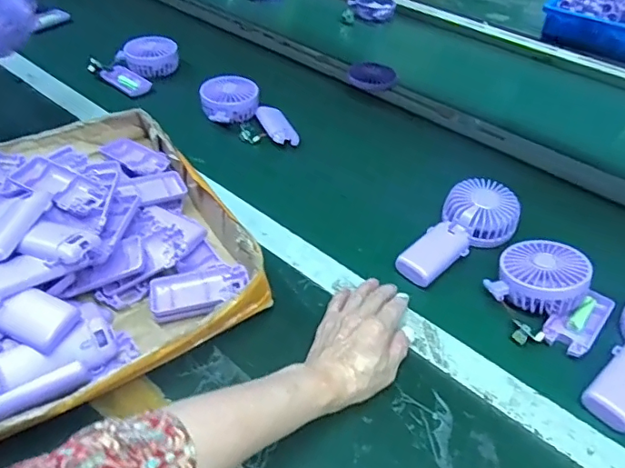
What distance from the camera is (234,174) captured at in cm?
77.2

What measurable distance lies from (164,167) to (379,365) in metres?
0.381

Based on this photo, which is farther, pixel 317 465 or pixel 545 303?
pixel 545 303

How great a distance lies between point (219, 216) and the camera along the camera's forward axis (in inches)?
23.16

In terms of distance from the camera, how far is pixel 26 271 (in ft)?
1.508

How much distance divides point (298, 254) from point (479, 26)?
0.888 m

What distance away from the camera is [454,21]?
1.226m

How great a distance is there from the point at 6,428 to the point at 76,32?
3.061 ft

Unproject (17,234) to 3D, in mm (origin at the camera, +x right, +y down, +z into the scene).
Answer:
(-271, 1, 480)

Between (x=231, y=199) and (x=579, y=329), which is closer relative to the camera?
(x=579, y=329)

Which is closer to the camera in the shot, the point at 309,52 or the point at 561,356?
the point at 561,356

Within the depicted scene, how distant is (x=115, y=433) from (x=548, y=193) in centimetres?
67.6

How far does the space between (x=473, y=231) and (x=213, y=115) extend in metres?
0.429

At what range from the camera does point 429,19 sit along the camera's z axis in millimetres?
1228

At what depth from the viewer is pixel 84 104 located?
97.3cm

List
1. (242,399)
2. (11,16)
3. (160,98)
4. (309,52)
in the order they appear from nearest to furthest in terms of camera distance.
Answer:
(242,399)
(11,16)
(160,98)
(309,52)

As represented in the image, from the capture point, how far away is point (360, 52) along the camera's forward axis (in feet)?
4.121

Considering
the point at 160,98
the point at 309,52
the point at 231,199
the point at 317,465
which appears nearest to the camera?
the point at 317,465

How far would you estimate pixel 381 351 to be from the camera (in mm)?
465

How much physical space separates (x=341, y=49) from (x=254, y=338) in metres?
0.916

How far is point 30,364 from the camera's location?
1.426 ft

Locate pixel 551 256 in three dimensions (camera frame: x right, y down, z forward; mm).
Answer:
(255, 24, 559)

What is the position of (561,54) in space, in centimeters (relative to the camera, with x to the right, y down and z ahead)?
(54.2, -38.9, 113.7)
